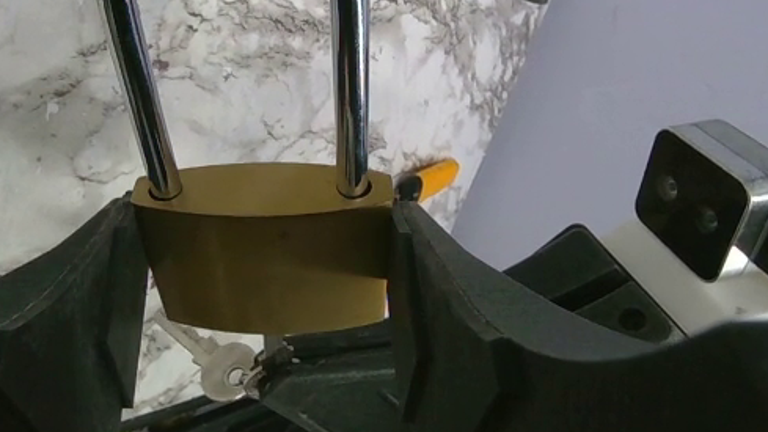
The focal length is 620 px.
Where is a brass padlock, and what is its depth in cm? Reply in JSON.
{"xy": [272, 250], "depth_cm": 12.7}
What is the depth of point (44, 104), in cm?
24.4
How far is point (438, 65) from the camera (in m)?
0.552
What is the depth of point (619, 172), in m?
0.719
